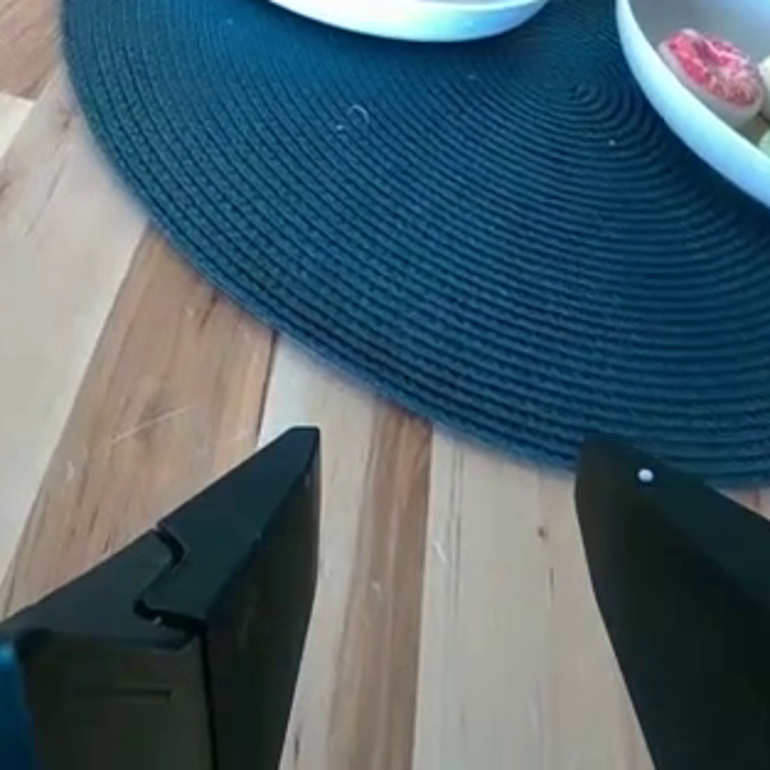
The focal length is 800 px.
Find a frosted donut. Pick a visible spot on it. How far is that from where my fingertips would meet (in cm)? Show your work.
Where the fingertips would meet: pixel (468, 475), depth ≈ 11.0 cm
Frosted donut: pixel (709, 65), depth ≈ 34.4 cm
Forward = object depth - fingertip depth = 34.4 - 11.0 = 23.4 cm
Right of the fingertips ≈ 12.7 cm
Down from the fingertips ≈ -13.6 cm
Total distance = √(forward² + right² + down²) = √(23.4² + 12.7² + (-13.6)²) = 29.9 cm
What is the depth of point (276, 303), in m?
0.221
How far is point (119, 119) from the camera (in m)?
0.246
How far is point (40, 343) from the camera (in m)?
0.195
